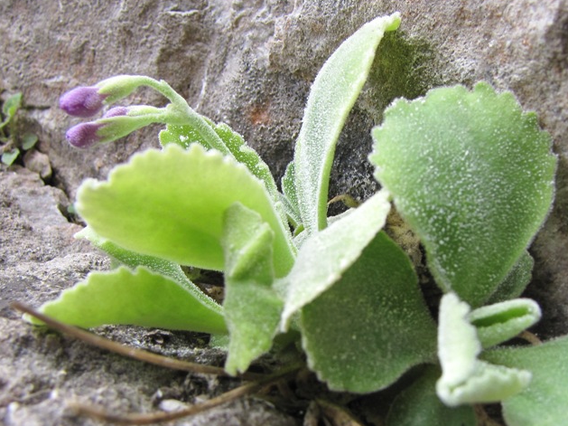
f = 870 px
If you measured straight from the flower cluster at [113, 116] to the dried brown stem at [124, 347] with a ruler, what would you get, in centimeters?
5.3 centimeters
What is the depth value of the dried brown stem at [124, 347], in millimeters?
157 millimeters
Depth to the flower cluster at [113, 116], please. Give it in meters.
0.182 meters
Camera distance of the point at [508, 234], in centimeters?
16.2 centimeters
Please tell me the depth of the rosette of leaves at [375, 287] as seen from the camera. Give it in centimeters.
15.7 centimeters
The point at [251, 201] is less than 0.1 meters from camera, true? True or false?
false
